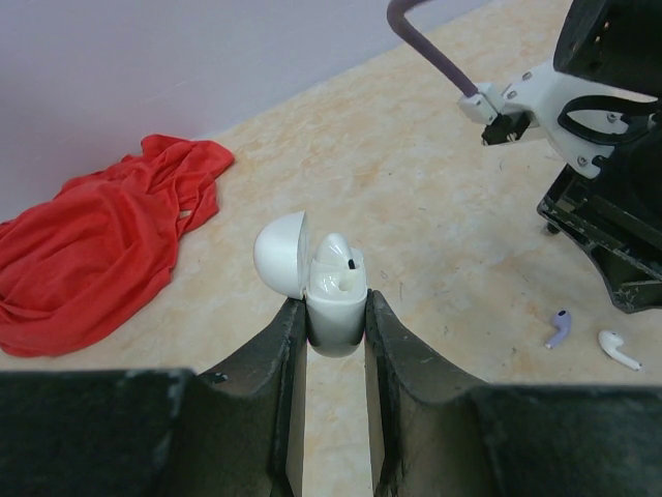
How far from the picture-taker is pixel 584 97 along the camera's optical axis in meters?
0.220

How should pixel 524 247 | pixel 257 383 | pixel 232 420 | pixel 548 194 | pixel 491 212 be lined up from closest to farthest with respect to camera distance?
pixel 232 420
pixel 257 383
pixel 548 194
pixel 524 247
pixel 491 212

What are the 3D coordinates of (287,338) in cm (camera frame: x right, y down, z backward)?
(-1.3, 2.3, -10.6)

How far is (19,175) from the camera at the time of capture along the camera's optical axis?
1.860 ft

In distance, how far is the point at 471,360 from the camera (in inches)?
12.45

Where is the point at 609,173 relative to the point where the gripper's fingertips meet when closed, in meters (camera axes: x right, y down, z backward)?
(0.147, -0.060, -0.067)

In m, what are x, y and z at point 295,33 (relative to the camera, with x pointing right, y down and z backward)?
(-0.061, -0.322, -0.600)

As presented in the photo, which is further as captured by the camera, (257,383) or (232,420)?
(257,383)

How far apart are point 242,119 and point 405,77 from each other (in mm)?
263

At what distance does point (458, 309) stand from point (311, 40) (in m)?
0.480

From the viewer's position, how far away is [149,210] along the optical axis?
1.598 ft

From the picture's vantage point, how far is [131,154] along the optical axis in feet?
2.021

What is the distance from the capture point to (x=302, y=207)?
47.8 cm

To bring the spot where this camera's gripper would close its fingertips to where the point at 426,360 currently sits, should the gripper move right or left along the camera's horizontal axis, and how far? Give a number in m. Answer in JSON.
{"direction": "right", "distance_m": 0.020}

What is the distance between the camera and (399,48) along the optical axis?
2.192 feet

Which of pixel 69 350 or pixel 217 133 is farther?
pixel 217 133

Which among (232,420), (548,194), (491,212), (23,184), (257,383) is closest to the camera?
(232,420)

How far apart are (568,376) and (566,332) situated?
3.3 centimetres

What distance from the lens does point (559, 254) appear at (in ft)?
1.167

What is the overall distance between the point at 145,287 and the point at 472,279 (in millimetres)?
342

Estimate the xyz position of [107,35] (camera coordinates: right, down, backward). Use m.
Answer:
(-0.291, -0.271, -0.508)

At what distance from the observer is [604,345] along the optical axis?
0.298 m

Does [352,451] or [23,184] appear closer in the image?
[352,451]

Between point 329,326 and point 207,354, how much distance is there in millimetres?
290

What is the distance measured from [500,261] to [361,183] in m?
0.186

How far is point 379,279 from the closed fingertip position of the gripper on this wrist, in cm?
24.1

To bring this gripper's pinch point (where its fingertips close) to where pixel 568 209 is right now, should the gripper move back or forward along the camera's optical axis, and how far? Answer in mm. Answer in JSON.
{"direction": "forward", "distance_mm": 77}
